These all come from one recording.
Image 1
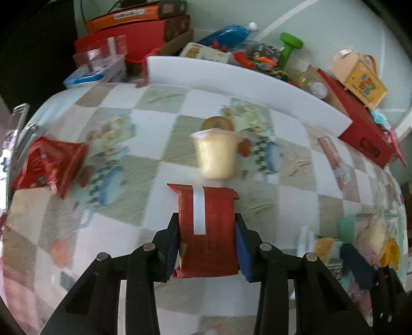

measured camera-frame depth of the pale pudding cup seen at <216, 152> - 12.5 cm
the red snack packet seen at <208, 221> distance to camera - 10.3 cm
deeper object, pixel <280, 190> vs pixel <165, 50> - pixel <165, 50>
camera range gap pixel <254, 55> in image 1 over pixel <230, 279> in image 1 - 22.0 cm
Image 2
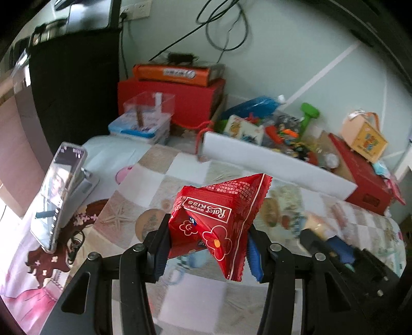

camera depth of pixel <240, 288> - 15.0 cm
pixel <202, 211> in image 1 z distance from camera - 10.5 cm
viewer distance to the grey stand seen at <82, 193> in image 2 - 20.0 cm
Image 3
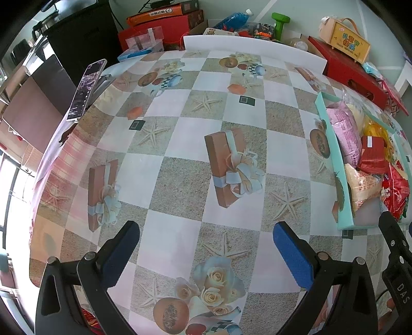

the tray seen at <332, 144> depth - 17.0 cm
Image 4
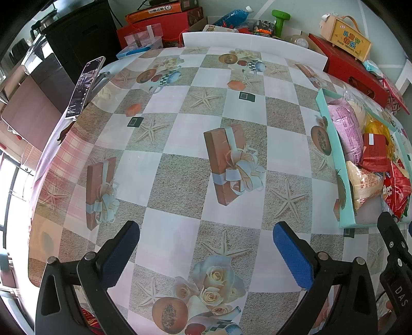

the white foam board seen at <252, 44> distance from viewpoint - 29.1 cm
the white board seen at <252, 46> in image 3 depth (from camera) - 29.6 cm
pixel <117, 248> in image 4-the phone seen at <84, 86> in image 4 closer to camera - pixel <117, 248> in image 4
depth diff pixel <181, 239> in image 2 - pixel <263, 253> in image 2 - 2.5 cm
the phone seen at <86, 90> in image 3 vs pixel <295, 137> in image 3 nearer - pixel <295, 137> in image 3
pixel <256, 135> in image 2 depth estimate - 39.2 cm
